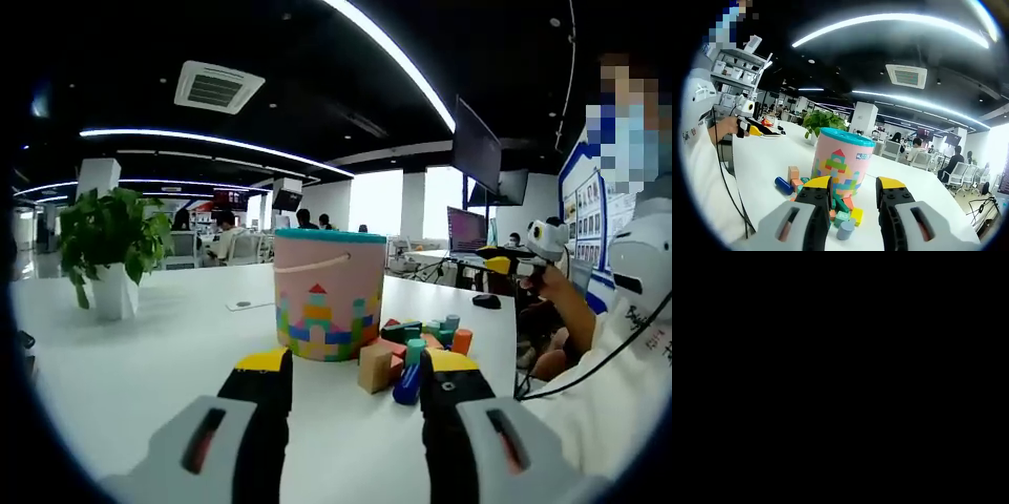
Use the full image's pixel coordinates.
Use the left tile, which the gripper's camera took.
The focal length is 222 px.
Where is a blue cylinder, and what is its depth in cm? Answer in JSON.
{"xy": [408, 384], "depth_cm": 23.0}
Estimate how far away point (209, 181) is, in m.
5.481
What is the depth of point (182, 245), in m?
2.017
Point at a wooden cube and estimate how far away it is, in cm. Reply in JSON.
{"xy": [375, 369], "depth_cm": 24.3}
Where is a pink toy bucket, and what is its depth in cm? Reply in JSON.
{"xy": [330, 296], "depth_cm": 31.0}
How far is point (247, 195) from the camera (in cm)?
317.9
